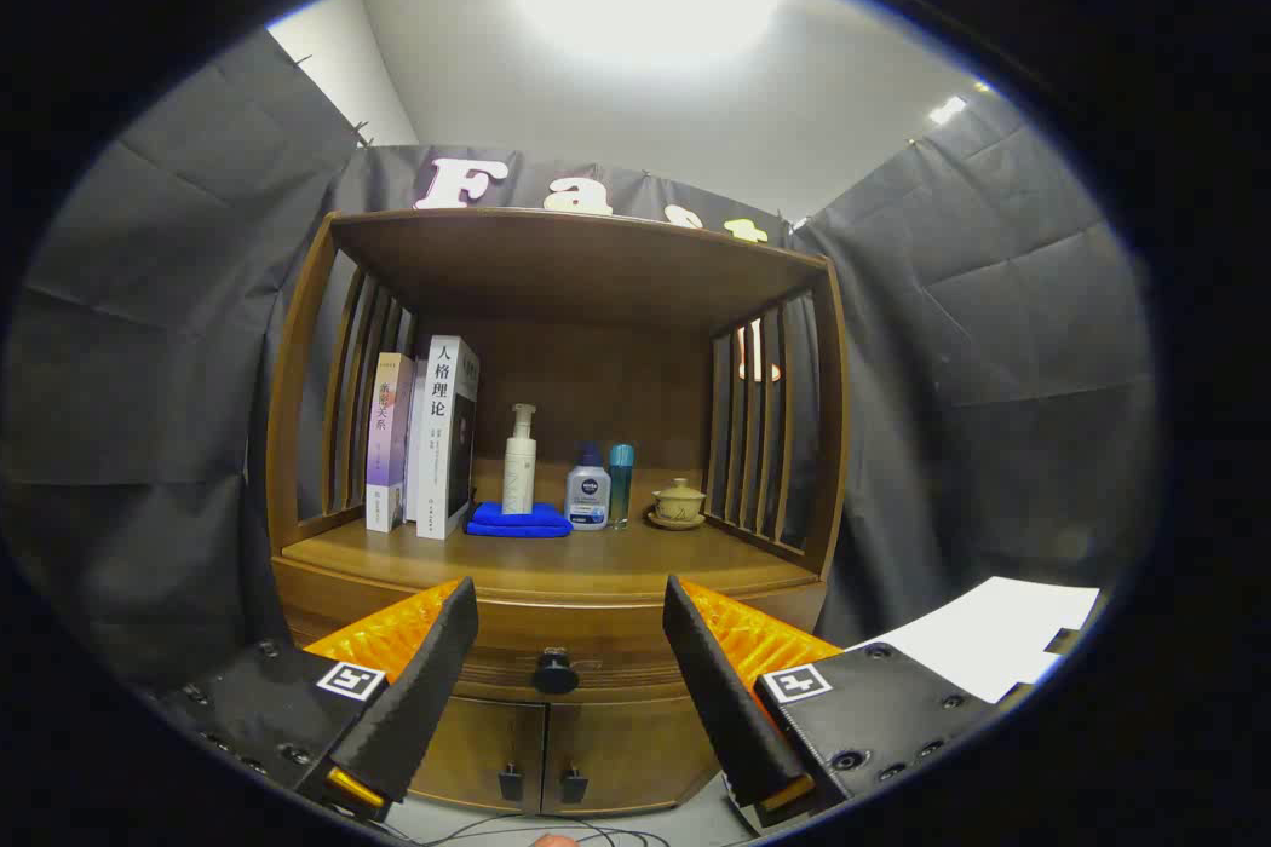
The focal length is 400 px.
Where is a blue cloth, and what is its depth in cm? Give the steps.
Location: (544, 524)
Edge pixels: (470, 519), (568, 521)
Span in the image = √((568 − 470)² + (521 − 519)²) = 98 px
True span ≈ 12.4 cm
Depth = focal length × true span ÷ span in the image = 400 × 12.4 ÷ 98 = 50.6 cm
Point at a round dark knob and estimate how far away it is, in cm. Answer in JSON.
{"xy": [555, 679], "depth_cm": 25.1}
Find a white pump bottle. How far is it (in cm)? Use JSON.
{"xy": [517, 445], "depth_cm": 55.3}
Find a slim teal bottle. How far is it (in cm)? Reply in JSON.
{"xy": [619, 461], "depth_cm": 56.2}
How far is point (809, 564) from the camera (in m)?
0.346
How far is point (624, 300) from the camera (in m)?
0.537
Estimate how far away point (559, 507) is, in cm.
64.9
